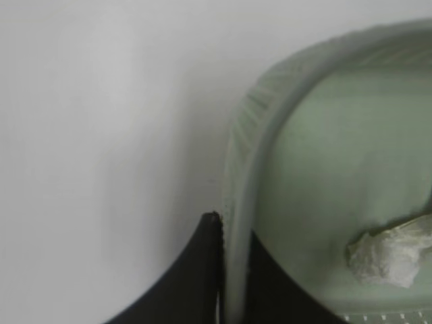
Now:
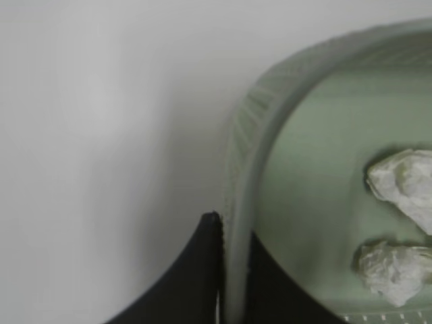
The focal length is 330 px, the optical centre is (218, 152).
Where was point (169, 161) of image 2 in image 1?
[239, 87]
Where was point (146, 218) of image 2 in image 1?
[212, 148]
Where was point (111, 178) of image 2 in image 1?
[179, 103]
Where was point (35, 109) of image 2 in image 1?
[105, 25]
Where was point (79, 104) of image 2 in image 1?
[149, 22]
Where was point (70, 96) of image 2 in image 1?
[141, 13]
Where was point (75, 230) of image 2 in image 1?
[141, 157]
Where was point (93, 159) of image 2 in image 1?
[161, 82]
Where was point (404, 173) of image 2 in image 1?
out of view
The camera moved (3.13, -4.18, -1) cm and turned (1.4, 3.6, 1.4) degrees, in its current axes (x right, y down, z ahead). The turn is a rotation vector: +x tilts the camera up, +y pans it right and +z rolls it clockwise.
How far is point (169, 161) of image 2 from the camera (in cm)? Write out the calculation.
Same point in image 1: (239, 87)
Lens distortion: small
Corrected for the turn = (239, 87) rotated by (-1.4, -3.6, -1.4) degrees = (217, 95)
Parallax in y = 95 − 161 = -66 px
Pixels from centre = 95 − 152 = -57 px
Depth = (focal length × move down − pixels from centre × move ahead) / parallax = (330 × (-4.18) − (-57) × (-1)) / (-66) = (-1379.4 − 57) / (-66) = -1436.4 / (-66) = 21.8 cm
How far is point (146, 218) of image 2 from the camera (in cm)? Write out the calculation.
Same point in image 1: (212, 148)
Lens distortion: small
Corrected for the turn = (212, 148) rotated by (-1.4, -3.6, -1.4) degrees = (191, 156)
Parallax in y = 156 − 218 = -62 px
Pixels from centre = 156 − 152 = 4 px
Depth = (focal length × move down − pixels from centre × move ahead) / parallax = (330 × (-4.18) − 4 × (-1)) / (-62) = (-1379.4 − (-4)) / (-62) = -1375.4 / (-62) = 22.2 cm
